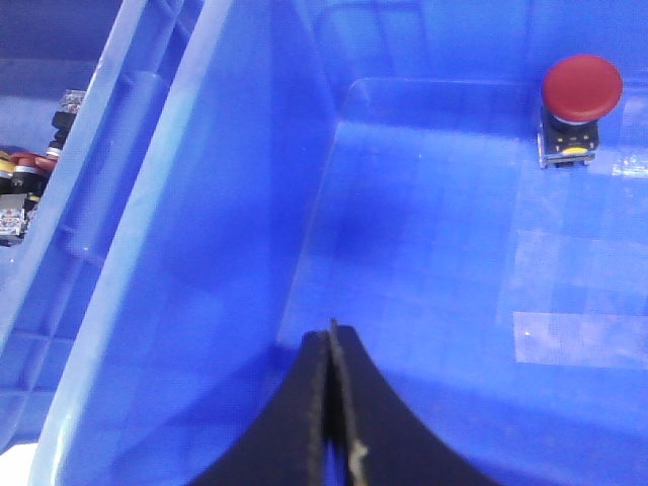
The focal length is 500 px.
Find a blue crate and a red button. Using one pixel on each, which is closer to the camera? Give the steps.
Blue crate: at (340, 169), depth ≈ 38.1 cm
Red button: at (583, 85), depth ≈ 26.7 cm
Comparison: 26.7 < 38.1
Answer: red button
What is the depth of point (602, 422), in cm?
28.1
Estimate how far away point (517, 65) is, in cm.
34.0
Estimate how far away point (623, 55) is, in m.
0.31
